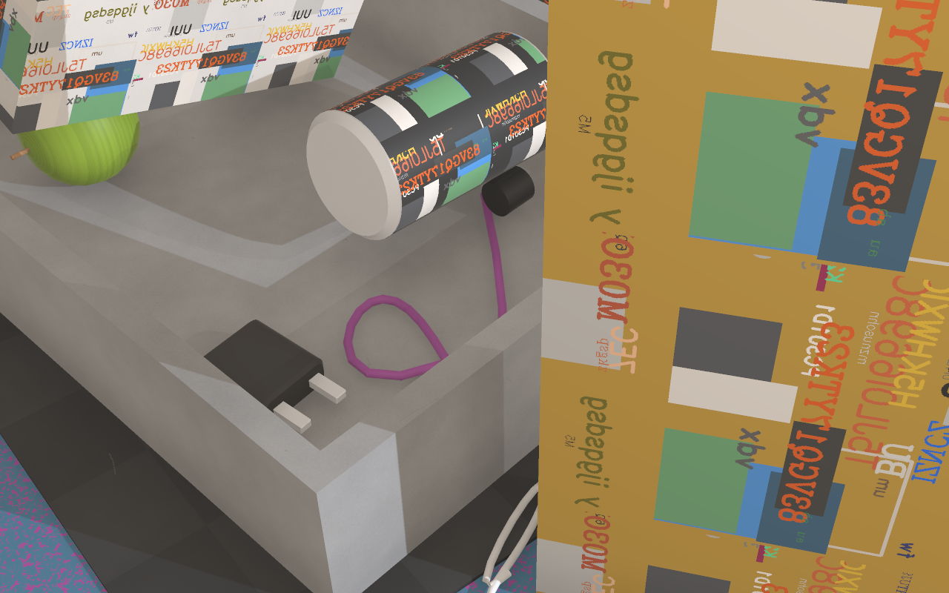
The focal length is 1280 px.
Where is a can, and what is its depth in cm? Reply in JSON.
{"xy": [430, 135], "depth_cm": 59.4}
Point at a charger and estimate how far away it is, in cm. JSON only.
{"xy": [273, 371], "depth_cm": 56.8}
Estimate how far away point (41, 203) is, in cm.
68.5
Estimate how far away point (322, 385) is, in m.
0.570
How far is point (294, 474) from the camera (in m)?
0.454
